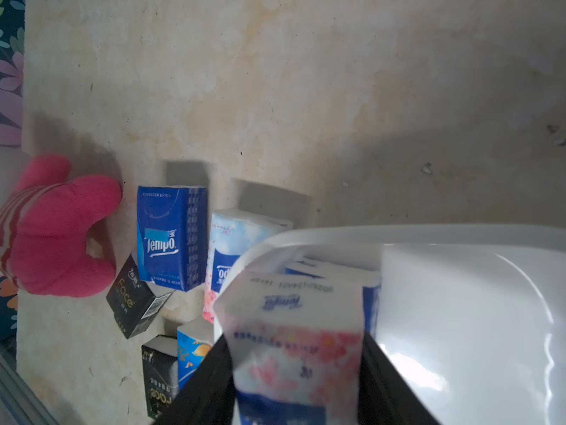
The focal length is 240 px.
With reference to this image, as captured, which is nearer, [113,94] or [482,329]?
[482,329]

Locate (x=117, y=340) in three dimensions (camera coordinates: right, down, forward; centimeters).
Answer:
(-17.9, 13.0, 26.2)

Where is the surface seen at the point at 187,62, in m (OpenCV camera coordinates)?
(-0.078, -0.114, 0.193)

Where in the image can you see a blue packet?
(371, 290)

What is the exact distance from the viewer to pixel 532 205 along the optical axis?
11.3 cm

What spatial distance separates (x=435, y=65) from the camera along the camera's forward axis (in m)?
0.124

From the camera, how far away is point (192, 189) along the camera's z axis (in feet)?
0.579

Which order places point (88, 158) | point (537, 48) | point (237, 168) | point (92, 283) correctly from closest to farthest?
point (537, 48) → point (237, 168) → point (92, 283) → point (88, 158)

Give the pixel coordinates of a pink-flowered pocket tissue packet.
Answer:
(294, 330)

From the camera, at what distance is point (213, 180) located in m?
0.191

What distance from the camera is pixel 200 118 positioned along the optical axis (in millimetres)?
192

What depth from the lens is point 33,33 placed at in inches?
11.47

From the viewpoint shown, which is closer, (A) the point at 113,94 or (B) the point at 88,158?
(A) the point at 113,94

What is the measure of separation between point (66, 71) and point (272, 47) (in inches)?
10.34

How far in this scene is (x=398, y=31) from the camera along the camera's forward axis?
130mm

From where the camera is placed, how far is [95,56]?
0.243 m

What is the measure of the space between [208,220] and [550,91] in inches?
8.30

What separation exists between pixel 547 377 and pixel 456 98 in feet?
0.437

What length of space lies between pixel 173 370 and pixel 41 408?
0.335 metres
